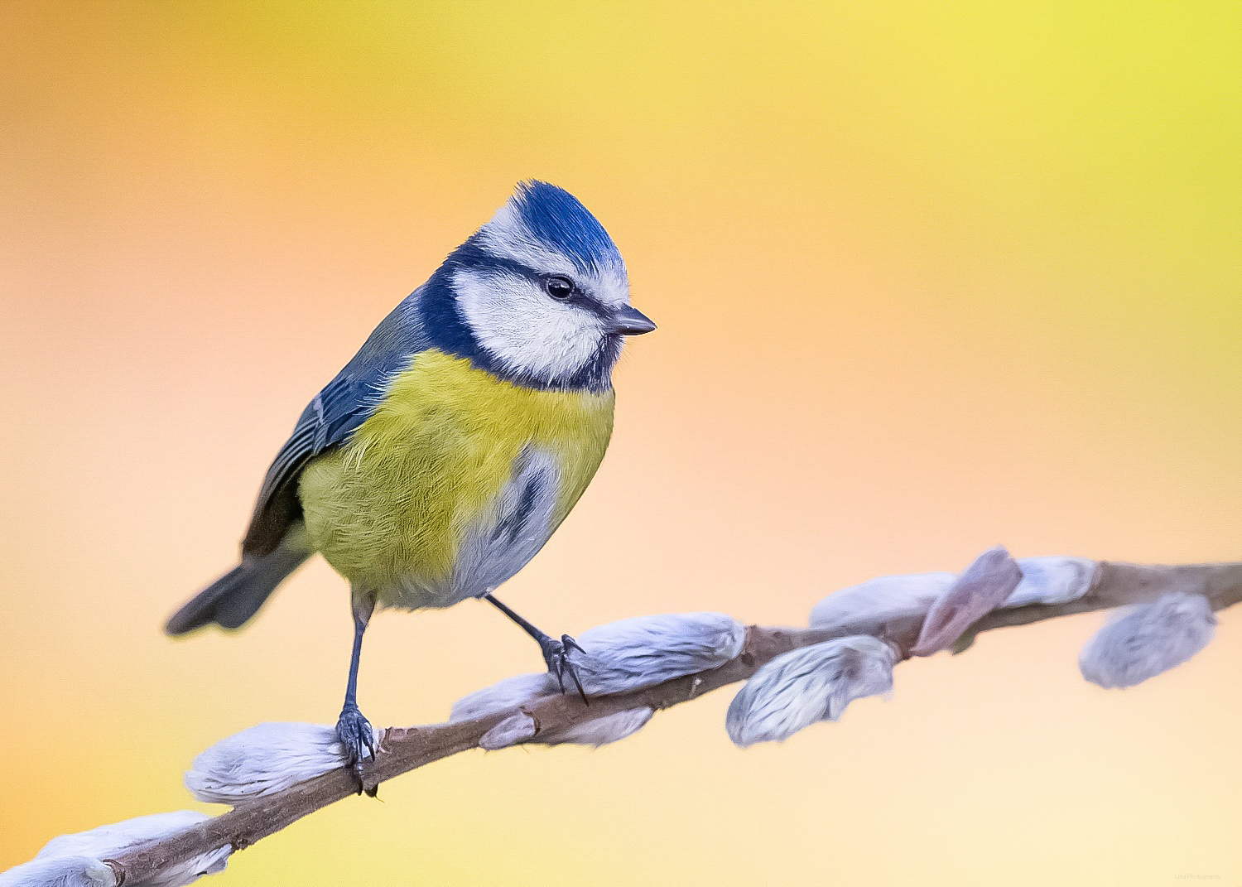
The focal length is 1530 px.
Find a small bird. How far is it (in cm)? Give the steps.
Pixel: (450, 435)
Edge pixels: (181, 633), (604, 231)
Apparent span = √((604 - 181)² + (633 - 231)²) = 584 px
Real span ≈ 9.7 cm
Depth = focal length · real span / apparent span = 1530 · 9.7 / 584 = 25.4 cm
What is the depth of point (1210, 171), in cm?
33.6
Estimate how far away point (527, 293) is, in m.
0.251
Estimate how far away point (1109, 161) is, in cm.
33.3
